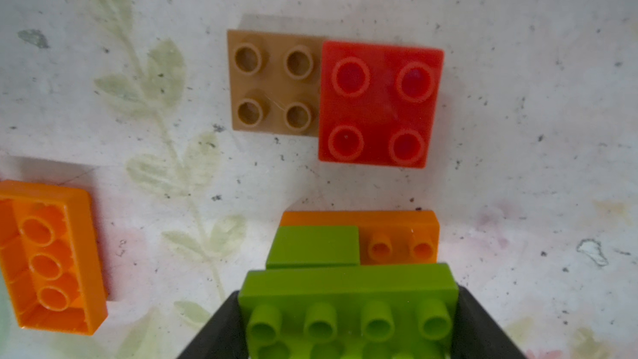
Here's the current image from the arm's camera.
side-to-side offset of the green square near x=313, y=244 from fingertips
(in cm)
left by 1.2
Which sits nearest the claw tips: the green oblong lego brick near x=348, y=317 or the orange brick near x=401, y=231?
green oblong lego brick
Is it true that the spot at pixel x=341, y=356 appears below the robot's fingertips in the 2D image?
Yep
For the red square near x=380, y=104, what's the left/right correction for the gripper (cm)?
right by 0.9
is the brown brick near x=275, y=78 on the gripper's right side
Nope
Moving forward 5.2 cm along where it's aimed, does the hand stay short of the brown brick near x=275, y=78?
Nope
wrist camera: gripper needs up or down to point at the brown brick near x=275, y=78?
up
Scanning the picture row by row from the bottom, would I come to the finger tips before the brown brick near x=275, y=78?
Yep
